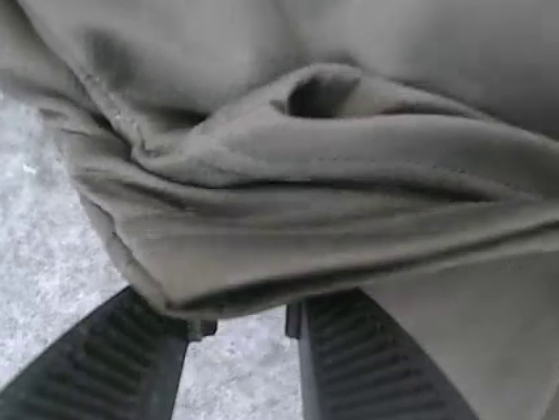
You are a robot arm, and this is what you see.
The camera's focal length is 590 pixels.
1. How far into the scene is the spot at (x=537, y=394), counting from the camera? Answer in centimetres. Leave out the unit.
14.9
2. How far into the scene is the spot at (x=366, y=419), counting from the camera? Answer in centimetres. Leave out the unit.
8.7
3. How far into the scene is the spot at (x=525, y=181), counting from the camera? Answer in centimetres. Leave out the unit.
12.8
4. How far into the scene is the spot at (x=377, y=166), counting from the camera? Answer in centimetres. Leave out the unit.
12.4
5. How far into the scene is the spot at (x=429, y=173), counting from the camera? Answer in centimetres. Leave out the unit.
12.6
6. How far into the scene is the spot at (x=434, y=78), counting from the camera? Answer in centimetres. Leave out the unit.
12.2
